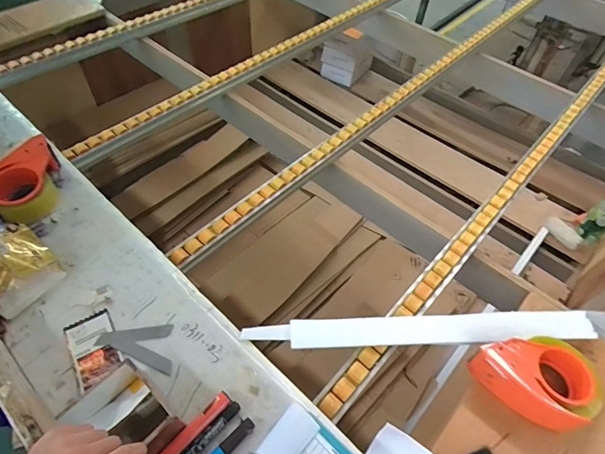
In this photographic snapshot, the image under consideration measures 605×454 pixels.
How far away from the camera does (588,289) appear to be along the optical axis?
3.881 ft

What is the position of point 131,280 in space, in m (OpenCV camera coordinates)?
(-0.273, 0.084, 0.632)

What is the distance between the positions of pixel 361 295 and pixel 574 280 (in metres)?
0.76

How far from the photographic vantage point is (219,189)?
4.947 ft

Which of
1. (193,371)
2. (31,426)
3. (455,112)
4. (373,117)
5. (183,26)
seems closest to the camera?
(31,426)

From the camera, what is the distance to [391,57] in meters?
1.98

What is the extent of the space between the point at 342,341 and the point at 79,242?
18.53 inches

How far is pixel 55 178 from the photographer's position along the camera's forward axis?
74.9 cm

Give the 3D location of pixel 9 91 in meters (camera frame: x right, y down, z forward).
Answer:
(-0.949, -0.441, 1.259)

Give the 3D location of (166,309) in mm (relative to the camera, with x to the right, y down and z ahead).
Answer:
(-206, 125, 603)

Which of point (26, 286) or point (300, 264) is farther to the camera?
point (300, 264)

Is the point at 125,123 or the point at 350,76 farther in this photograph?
the point at 350,76

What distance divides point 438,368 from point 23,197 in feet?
3.58

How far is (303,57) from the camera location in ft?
6.54

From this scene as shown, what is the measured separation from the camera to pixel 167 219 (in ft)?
4.86

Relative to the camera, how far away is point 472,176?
5.228 feet

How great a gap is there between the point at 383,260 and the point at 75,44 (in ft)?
3.89

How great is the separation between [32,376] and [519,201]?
1556 millimetres

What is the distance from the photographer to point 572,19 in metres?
1.51

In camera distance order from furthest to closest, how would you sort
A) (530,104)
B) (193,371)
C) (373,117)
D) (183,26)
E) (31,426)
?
(530,104) > (183,26) > (373,117) > (193,371) > (31,426)

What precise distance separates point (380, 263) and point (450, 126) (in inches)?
33.31

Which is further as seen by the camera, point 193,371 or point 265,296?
point 265,296

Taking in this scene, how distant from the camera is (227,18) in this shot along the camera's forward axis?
1.58 metres
